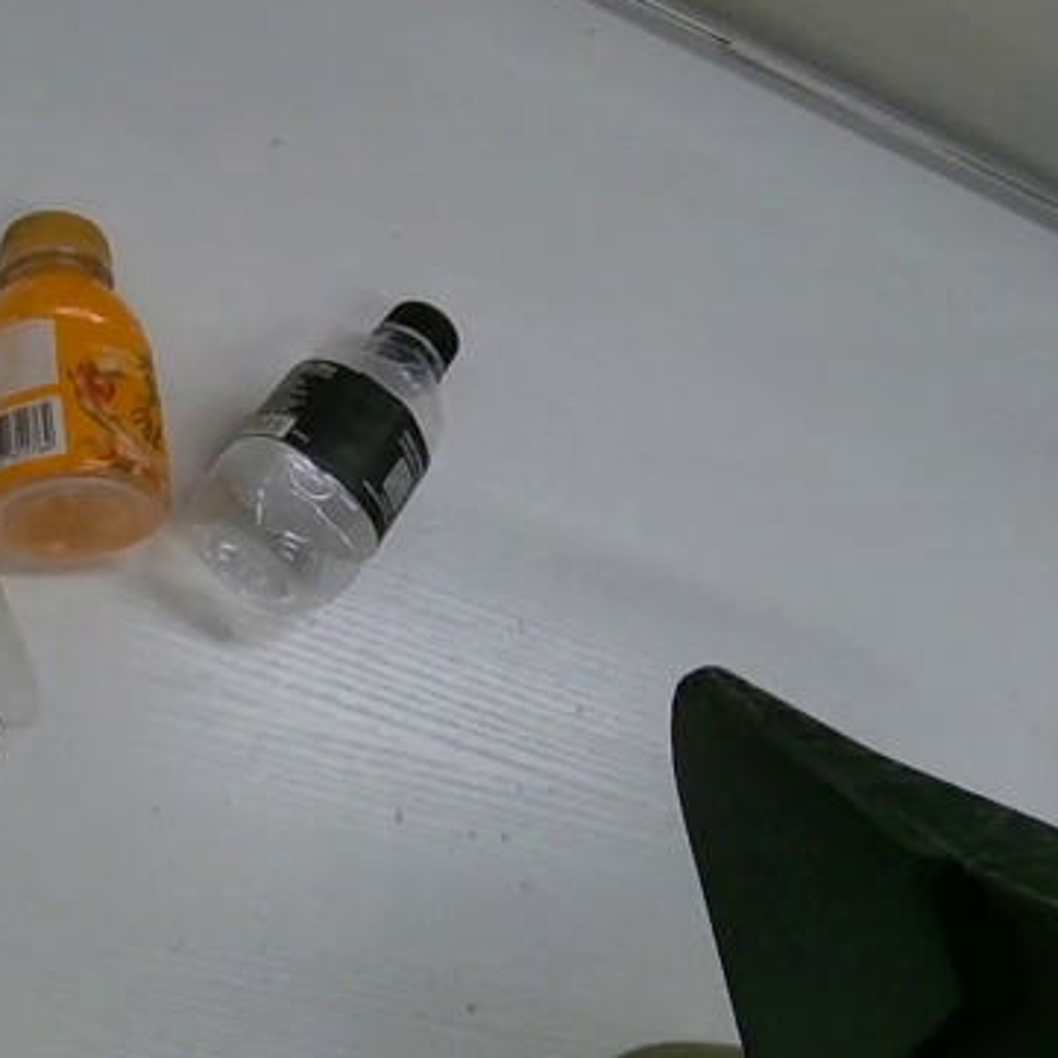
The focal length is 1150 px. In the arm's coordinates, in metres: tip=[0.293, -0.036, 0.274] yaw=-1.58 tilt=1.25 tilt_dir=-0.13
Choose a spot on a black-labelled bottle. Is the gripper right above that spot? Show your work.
Black-labelled bottle: pixel (326, 446)
Where the gripper would land: (88, 859)
Offset right in the picture ≈ 0.062 m
Offset up in the picture ≈ 0.133 m
Picture right, in the arm's axes = (cos(yaw), sin(yaw)) = (cos(-1.58), sin(-1.58)) = (-0.009, -1.000)
Picture up, in the arm's axes = (-sin(yaw), cos(yaw)) = (1.000, -0.009)
Move = offset right × picture right + offset up × picture up = 0.062 × (-0.009, -1.000) + 0.133 × (1.000, -0.009) = (0.132, -0.063) m
Goal = tip + move = (0.293, -0.036) + (0.132, -0.063) = (0.425, -0.099) m
Distance to move = √(0.132² + (-0.063)²) = 0.146 m
Lined up (within 0.02 m)? 0.146 ≥ 0.02, so no
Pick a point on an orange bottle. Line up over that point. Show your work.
Orange bottle: pixel (68, 394)
Where the gripper would land: (88, 859)
Offset right in the picture ≈ -0.024 m
Offset up in the picture ≈ 0.135 m
Picture right, in the arm's axes = (cos(yaw), sin(yaw)) = (cos(-1.58), sin(-1.58)) = (-0.009, -1.000)
Picture up, in the arm's axes = (-sin(yaw), cos(yaw)) = (1.000, -0.009)
Move = offset right × picture right + offset up × picture up = -0.024 × (-0.009, -1.000) + 0.135 × (1.000, -0.009) = (0.135, 0.023) m
Goal = tip + move = (0.293, -0.036) + (0.135, 0.023) = (0.428, -0.013) m
Distance to move = √(0.135² + 0.023²) = 0.137 m
Lined up already (within 0.02 m)? 0.137 ≥ 0.02, so no
